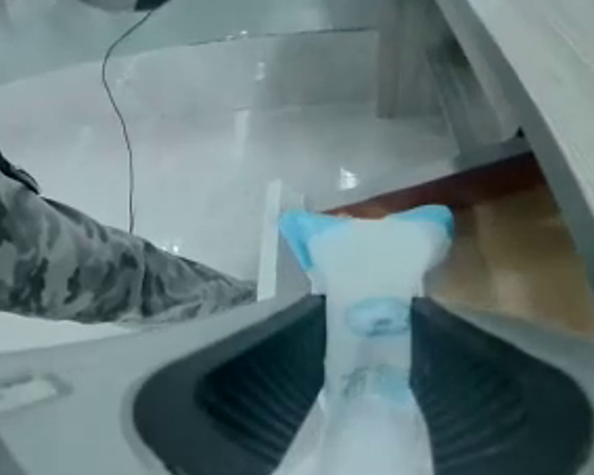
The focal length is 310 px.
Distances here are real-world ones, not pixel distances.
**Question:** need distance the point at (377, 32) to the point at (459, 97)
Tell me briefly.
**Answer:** Around 13.9 in.

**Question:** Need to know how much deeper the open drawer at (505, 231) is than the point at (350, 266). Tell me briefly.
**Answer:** 2.6 in.

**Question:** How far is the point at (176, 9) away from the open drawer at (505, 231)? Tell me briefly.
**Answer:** It comes to 51.7 in.

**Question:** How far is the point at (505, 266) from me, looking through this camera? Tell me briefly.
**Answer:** Maybe 7.1 in.

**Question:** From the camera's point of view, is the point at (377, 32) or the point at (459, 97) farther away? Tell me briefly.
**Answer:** The point at (377, 32) is farther.

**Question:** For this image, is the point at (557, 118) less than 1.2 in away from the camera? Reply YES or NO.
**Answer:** NO

